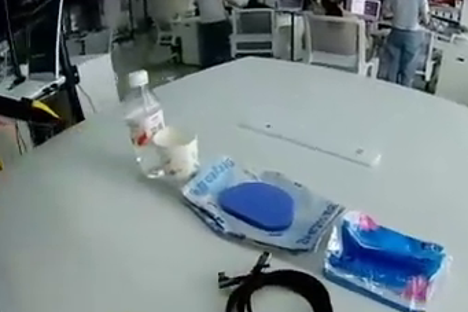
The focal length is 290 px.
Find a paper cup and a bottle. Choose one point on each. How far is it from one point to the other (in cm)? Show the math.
Paper cup: at (172, 154), depth: about 38.7 cm
Bottle: at (144, 116), depth: about 39.3 cm
Gap in the image plane: about 7.8 cm
Depth gap = 39.3 - 38.7 = 0.6 cm
Straight-line distance = sqrt(gap in the image plane^2 + depth gap^2) = sqrt(7.8^2 + 0.6^2) = 7.8 cm
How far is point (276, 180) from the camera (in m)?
0.43
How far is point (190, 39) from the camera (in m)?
3.86
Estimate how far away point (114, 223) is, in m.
0.38
